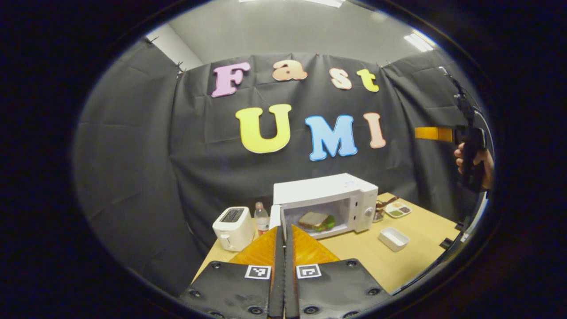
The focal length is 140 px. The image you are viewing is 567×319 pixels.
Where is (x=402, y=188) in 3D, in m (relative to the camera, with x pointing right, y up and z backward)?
(1.048, -0.259, -0.900)

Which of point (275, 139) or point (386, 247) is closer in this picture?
point (386, 247)

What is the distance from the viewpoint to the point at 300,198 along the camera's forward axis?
0.510 metres

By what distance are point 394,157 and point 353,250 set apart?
3.047 ft

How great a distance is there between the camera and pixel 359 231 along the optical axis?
53.8cm

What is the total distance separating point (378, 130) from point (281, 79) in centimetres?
87.6

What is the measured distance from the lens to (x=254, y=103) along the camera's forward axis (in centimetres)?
84.8

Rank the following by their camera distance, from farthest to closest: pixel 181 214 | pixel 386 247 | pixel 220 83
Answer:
pixel 220 83 > pixel 181 214 > pixel 386 247

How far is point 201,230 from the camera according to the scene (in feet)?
2.559

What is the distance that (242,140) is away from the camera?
0.825 m

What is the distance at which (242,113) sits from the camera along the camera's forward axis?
0.829m

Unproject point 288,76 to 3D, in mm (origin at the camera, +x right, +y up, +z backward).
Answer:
(37, 726, -870)

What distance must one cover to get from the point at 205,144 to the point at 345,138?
934 mm

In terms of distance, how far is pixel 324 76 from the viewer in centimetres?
88.4

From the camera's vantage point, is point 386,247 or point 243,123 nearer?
point 386,247

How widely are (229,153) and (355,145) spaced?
2.793 ft

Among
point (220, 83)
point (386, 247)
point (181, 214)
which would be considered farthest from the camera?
point (220, 83)

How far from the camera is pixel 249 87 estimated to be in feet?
2.764

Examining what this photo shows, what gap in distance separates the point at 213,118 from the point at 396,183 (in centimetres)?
151.1

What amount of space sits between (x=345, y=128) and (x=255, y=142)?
62.7 centimetres

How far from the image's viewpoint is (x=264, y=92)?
33.72 inches

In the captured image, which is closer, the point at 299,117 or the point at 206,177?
the point at 206,177

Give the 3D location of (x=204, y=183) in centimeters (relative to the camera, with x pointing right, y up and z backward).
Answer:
(-49.1, -14.9, -77.9)
